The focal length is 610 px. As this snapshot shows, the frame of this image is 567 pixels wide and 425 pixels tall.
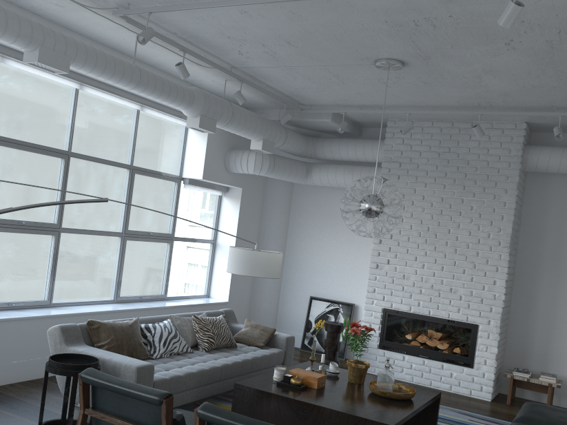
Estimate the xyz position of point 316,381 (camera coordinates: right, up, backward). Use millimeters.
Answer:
(267, -1364, -4901)

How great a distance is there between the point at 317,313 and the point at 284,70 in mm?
3798

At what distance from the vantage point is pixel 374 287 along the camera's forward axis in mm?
7712

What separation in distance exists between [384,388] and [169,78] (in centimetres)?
408

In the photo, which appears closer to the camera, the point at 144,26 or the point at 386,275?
the point at 144,26

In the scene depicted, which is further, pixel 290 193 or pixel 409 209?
pixel 290 193

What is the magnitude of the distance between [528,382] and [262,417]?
149 inches

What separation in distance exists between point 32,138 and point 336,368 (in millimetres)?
19209

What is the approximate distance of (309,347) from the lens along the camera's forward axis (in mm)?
8526

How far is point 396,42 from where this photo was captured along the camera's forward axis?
4854mm

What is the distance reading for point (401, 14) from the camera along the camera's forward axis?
4259 mm

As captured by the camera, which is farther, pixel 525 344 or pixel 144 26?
pixel 525 344

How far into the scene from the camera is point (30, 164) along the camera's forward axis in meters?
21.7

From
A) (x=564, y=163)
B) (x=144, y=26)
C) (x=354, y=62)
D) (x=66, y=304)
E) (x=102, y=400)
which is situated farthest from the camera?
(x=564, y=163)

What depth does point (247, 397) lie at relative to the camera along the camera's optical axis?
4.72 metres

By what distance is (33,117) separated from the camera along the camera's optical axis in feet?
71.7

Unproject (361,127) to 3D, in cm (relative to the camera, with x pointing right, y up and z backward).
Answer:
(109, 119, -858)

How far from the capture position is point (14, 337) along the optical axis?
17.6 feet

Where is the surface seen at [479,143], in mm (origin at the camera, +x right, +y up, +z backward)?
(2310, 812, -7254)

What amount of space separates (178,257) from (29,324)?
3703 cm

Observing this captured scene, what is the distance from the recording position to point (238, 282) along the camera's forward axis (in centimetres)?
854

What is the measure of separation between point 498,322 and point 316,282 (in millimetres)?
2671

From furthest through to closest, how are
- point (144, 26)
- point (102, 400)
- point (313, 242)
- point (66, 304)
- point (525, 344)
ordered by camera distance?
point (313, 242)
point (525, 344)
point (66, 304)
point (144, 26)
point (102, 400)
